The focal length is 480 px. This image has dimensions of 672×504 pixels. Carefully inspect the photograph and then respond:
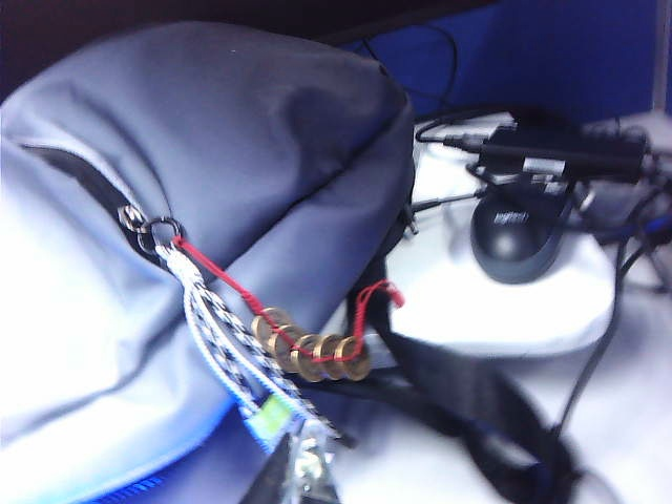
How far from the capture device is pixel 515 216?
0.305m

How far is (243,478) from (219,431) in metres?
0.046

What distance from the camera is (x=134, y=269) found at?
0.253 meters

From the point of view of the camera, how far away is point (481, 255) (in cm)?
30.8

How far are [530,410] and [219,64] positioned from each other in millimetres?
271

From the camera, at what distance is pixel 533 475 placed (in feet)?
0.760

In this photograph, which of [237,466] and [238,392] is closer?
[238,392]

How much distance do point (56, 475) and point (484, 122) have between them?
0.552m

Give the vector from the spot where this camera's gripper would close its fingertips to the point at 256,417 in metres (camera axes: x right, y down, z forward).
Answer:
(-0.033, 0.046, 0.142)

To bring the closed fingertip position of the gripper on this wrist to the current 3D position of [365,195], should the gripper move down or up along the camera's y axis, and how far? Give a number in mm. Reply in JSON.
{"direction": "up", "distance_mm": 71}

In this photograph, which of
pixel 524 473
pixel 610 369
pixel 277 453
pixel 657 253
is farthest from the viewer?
pixel 657 253

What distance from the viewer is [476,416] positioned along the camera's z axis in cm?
20.6

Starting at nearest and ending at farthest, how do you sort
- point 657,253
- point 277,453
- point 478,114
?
1. point 277,453
2. point 657,253
3. point 478,114

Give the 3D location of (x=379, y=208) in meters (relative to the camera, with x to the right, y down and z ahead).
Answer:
(0.023, -0.026, 0.294)

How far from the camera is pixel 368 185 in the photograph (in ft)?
0.971

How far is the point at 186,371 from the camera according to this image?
237 millimetres

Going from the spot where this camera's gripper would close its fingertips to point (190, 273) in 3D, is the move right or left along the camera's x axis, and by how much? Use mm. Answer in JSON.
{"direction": "left", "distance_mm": 69}

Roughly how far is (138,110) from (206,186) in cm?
7.5

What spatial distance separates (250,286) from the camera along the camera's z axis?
254 mm

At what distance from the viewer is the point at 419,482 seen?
0.262 meters

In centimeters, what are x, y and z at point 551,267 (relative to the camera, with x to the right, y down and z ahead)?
(13.3, 1.1, 30.5)

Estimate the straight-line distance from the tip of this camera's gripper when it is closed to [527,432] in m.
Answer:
0.149

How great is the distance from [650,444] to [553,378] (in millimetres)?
62

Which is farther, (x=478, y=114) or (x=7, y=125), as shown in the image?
(x=478, y=114)

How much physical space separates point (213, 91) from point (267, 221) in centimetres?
9.5

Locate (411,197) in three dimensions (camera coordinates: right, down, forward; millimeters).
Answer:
(58, -44, 398)

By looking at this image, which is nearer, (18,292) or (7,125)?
(18,292)
